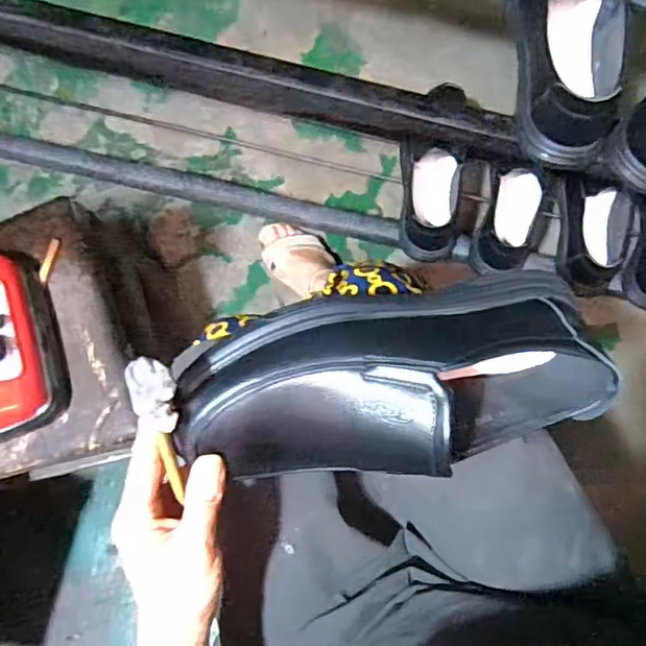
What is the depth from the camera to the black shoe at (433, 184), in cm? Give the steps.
Edge pixels: (435, 86), (426, 261)
True size parallel to the image plane ≈ 26.0 cm
Apparent size = sqrt((435 - 426)^2 + (261 - 86)^2) = 175 px
Focal length ≈ 580 px
Distance from the camera = focal length * true size / apparent size = 580 * 26.0 / 175 = 86.2 cm
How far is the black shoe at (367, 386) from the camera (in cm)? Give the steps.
Edge pixels: (172, 434), (619, 375)
True size parallel to the image plane ≈ 29.1 cm
Apparent size = sqrt((619 - 172)^2 + (434 - 375)^2) = 451 px
Distance from the camera = focal length * true size / apparent size = 580 * 29.1 / 451 = 37.4 cm
